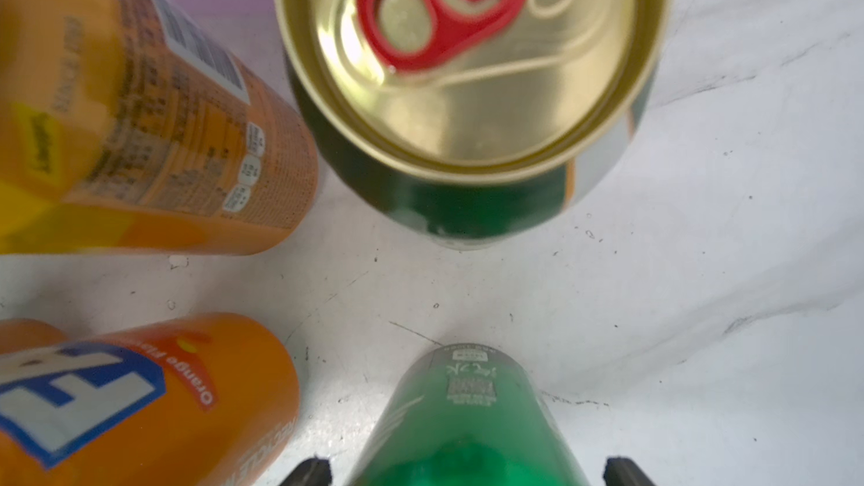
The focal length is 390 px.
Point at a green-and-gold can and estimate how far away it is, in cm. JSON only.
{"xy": [472, 29], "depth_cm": 5.5}
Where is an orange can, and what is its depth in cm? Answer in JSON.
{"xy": [96, 444], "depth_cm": 8.0}
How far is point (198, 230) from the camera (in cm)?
11.2
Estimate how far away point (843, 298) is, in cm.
16.8
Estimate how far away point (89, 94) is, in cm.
6.6
